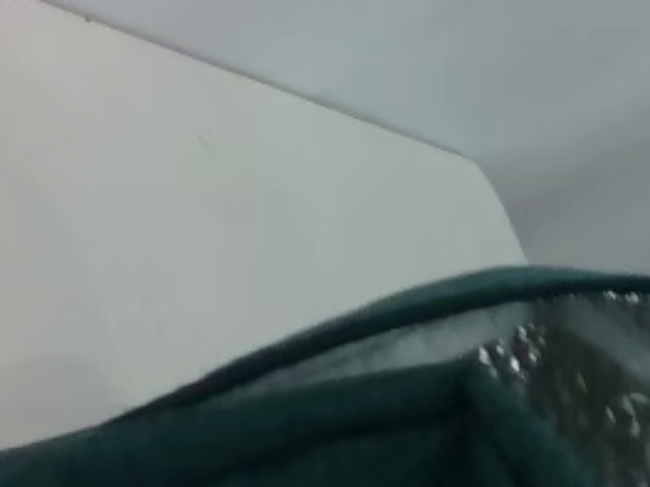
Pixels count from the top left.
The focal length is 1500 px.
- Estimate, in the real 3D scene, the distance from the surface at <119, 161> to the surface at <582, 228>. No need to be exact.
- Roughly 607 millimetres in a straight line.
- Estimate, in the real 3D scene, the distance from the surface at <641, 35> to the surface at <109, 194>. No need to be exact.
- Roughly 359 millimetres in a straight line.
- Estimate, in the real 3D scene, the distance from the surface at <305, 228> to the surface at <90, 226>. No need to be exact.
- Roughly 151 millimetres in a straight line.
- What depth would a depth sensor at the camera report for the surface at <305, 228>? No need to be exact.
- I'd say 624 millimetres.
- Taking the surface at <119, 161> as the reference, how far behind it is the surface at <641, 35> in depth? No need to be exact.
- Depth difference is 244 millimetres.
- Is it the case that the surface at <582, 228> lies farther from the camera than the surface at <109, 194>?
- Yes.
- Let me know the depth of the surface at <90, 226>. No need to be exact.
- The camera is 489 millimetres from the surface at <90, 226>.
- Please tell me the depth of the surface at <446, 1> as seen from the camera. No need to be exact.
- Somewhere near 646 millimetres.
